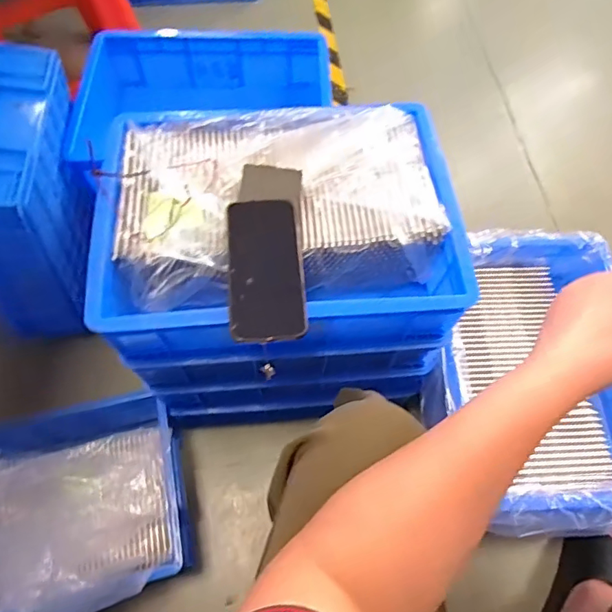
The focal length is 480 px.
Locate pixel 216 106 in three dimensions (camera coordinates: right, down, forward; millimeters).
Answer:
(-174, -386, 935)

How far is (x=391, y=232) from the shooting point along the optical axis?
1.823ft

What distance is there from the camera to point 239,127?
59.8 centimetres

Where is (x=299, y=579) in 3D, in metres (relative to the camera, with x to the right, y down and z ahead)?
(-0.004, 0.156, 0.276)

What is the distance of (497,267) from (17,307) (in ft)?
2.625

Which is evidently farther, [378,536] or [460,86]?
[460,86]

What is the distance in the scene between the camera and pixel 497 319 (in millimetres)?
760

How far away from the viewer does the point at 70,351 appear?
0.942 meters

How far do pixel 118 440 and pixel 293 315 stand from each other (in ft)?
1.372

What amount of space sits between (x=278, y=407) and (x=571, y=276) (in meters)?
0.537

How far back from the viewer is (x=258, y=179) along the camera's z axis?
0.561 m

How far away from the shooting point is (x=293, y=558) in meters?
0.281

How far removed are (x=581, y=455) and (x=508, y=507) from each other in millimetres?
203

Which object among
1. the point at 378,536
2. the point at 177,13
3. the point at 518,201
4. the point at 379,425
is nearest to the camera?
the point at 378,536

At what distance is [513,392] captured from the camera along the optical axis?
31.8cm

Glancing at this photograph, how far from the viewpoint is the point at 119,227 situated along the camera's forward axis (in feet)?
1.797

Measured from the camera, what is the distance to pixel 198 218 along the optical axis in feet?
1.809

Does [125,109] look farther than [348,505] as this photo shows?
Yes

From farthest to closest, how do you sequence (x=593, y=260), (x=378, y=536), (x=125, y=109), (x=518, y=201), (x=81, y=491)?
(x=518, y=201) > (x=125, y=109) > (x=593, y=260) > (x=81, y=491) > (x=378, y=536)

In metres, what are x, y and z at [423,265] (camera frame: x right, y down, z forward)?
(0.141, -0.048, 0.580)

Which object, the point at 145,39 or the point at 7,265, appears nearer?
the point at 7,265

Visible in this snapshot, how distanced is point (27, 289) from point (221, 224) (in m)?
0.392

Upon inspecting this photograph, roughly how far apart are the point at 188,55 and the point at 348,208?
506mm
